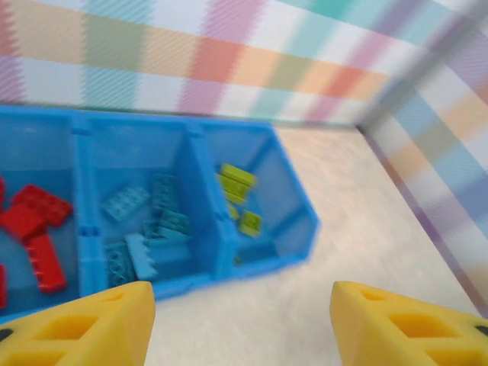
A vertical line starts at the photo's centre and slides sideways. To reach a side edge without ever crossing the small red block seen at 19,220, which way should it slide, right or left?
right
To slide the small blue brick seen at 127,200 horizontally in the image until it touches the red lego seen at 48,271, which way does the small blue brick seen at 127,200 move, left or right?
left
Would lifting the red lego seen at 48,271 straight up in the picture leave it on the right side of the image?
no
To make the centring error on the small blue brick seen at 127,200 worse, should the camera be rotated right or left?
right
